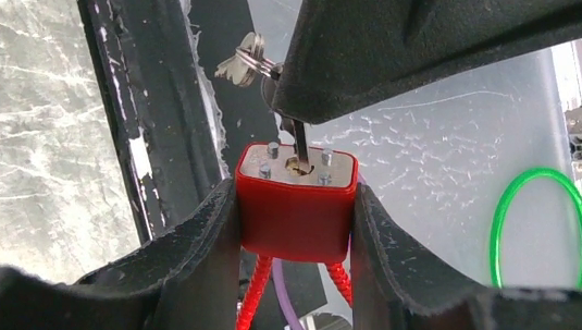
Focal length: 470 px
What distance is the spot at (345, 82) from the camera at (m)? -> 0.103
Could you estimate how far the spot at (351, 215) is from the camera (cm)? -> 13.0
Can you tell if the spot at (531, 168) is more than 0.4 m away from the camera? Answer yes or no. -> Yes
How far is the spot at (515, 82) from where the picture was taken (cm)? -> 52.6
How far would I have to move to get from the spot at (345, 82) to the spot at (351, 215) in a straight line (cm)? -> 4.2
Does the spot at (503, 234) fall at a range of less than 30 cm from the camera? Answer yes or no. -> No
